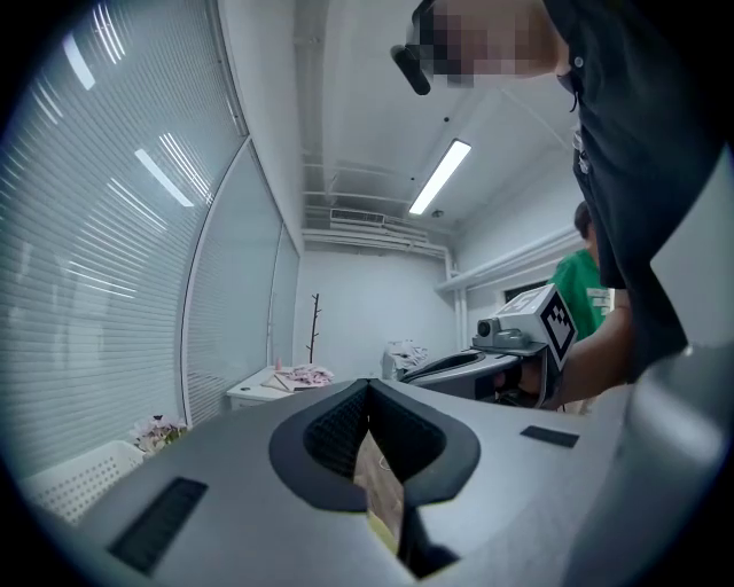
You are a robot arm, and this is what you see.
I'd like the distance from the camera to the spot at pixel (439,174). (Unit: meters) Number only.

1.58

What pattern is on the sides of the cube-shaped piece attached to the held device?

It has black and white square markings, like a fiducial tag.

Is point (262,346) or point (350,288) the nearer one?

point (262,346)

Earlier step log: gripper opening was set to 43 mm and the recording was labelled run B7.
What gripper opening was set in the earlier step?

The gripper opening was set to 43 mm.

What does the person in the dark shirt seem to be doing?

They seem to be operating a hand-held gripper device, perhaps to record a demonstration, but the exact task isn't clear.

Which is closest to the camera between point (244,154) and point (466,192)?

point (244,154)

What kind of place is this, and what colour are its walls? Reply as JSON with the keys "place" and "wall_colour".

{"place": "indoor room", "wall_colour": "white"}

